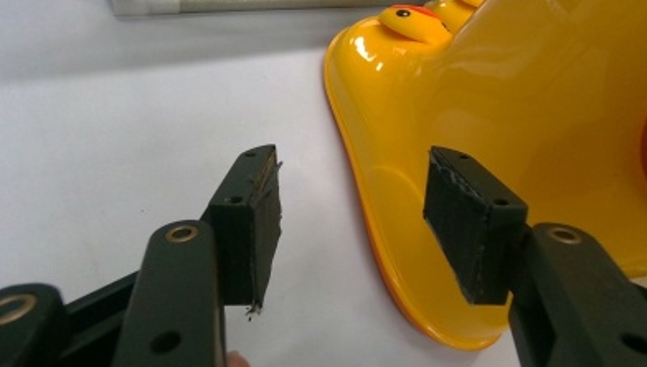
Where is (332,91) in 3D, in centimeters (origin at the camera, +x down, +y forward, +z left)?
(-5.5, 21.4, -0.6)

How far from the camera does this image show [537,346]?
6.6 centimetres

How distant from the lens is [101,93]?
0.558ft

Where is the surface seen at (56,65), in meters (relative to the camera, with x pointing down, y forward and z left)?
(-0.056, 0.170, 0.126)

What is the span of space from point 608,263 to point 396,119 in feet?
0.414

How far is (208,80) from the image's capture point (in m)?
0.197

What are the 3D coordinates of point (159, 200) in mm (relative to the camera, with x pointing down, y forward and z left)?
(7, 152, 69)

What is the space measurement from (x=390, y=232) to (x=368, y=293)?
0.029m

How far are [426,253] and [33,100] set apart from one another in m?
0.182

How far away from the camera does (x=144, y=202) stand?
15.0 cm

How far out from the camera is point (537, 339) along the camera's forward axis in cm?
6.7

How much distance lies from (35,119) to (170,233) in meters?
0.125

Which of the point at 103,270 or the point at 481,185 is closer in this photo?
the point at 481,185

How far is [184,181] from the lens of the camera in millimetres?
161

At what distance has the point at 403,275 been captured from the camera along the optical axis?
0.155 metres

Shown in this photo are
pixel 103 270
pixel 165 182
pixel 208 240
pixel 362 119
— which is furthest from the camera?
pixel 362 119

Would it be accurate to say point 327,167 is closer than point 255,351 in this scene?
No

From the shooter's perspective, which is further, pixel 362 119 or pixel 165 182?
pixel 362 119

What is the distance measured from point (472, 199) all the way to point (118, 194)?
13.6cm

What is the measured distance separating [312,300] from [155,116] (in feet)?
0.373

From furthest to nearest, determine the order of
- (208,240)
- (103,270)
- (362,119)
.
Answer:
(362,119)
(103,270)
(208,240)

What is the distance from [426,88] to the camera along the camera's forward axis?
0.178 meters

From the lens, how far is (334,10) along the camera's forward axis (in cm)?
27.8
